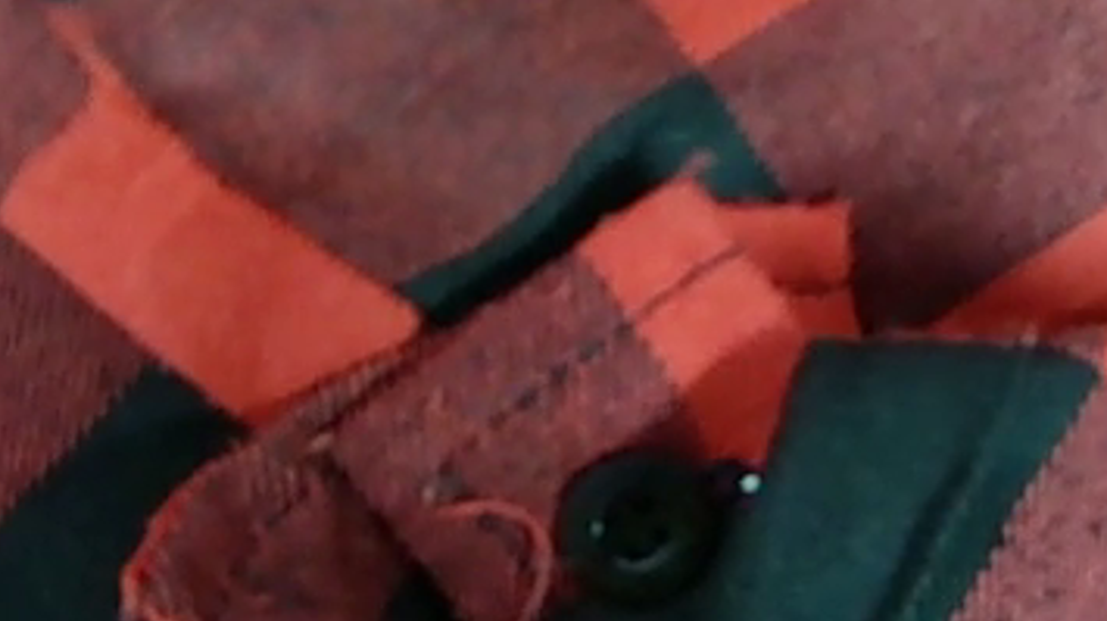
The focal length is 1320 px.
Query: How far off is the black button from whoever took this picture?
Result: Roughly 10.1 cm.
Query: How wide is the black button where the fingers would close on it?
Result: Roughly 1.2 cm.
